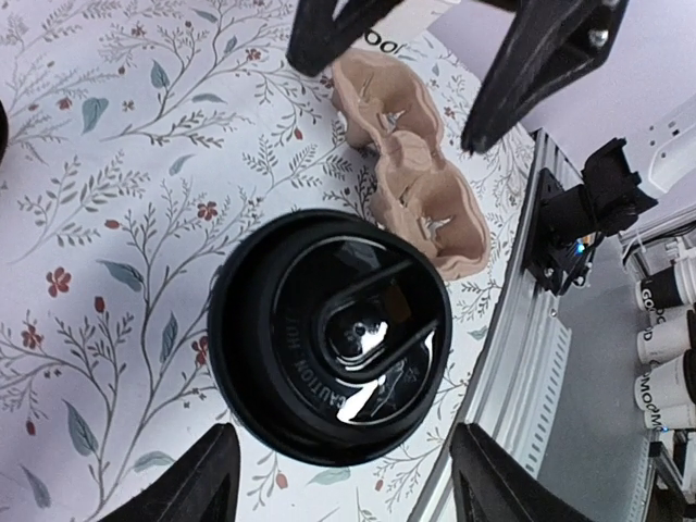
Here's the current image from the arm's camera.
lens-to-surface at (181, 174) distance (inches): 8.9
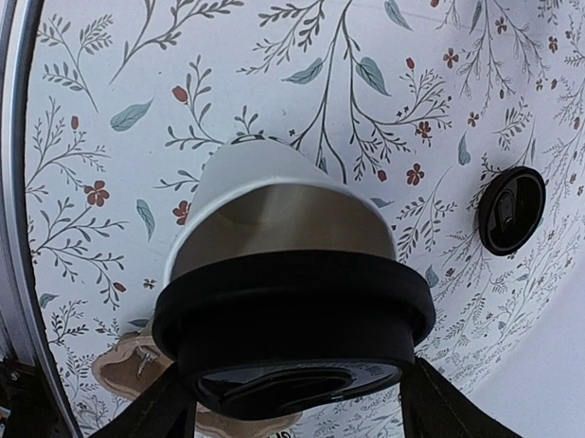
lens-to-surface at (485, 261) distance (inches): 12.2
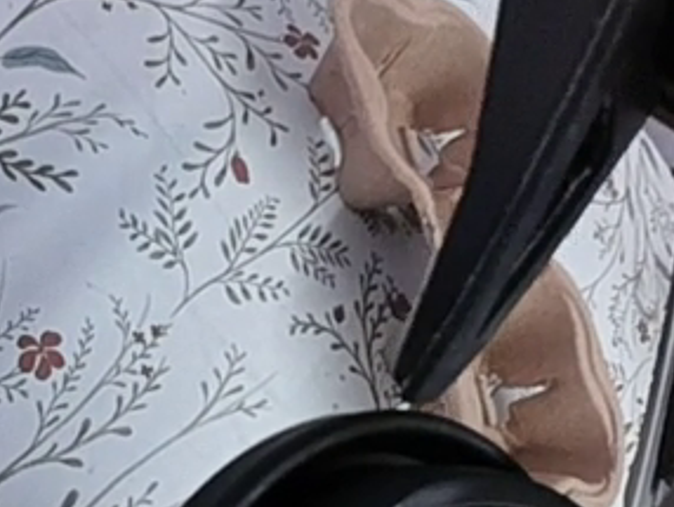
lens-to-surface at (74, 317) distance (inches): 8.4
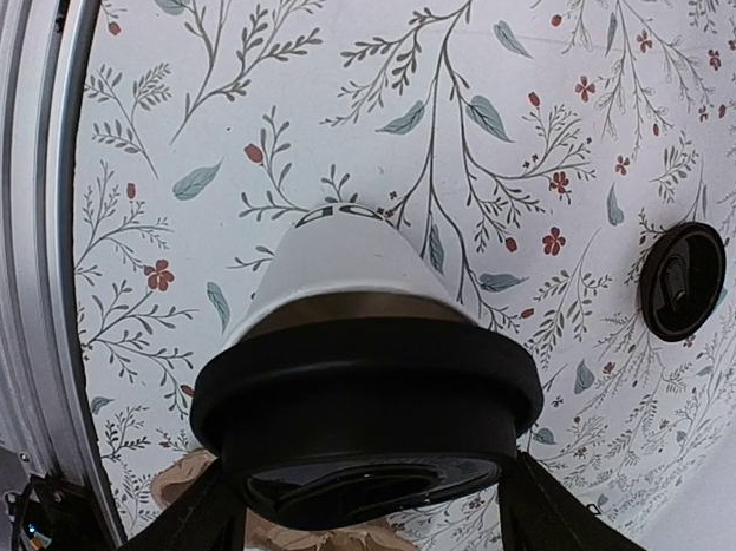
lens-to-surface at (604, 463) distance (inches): 12.8
